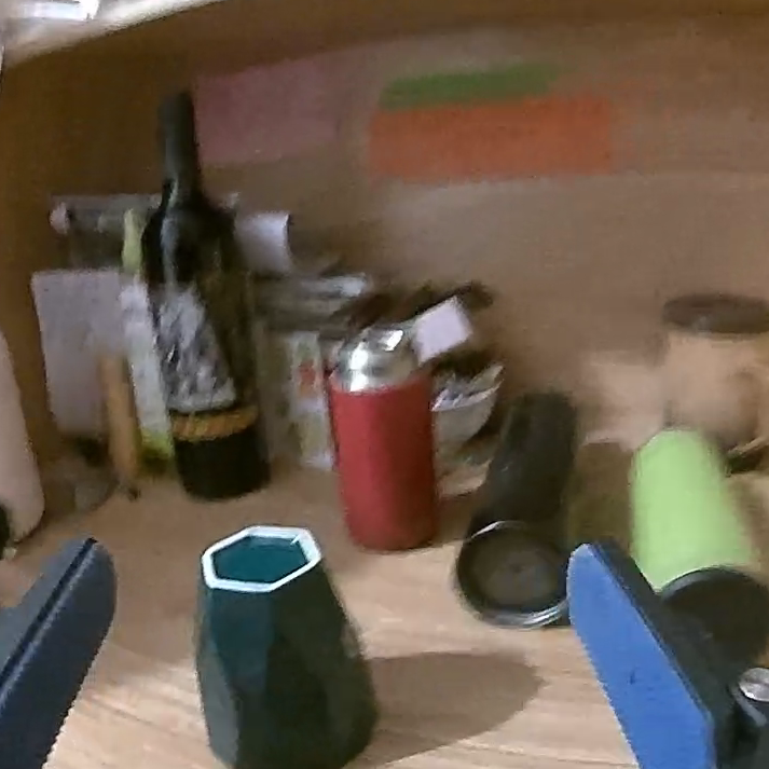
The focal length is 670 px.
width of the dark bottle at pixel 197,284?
2.7 in

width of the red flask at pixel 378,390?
2.2 in

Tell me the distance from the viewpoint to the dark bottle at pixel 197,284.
17.4 in

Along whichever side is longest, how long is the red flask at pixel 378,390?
5.3 in

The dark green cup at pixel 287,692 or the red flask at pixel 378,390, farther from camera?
The red flask

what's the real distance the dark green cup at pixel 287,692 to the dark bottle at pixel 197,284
11.5 in

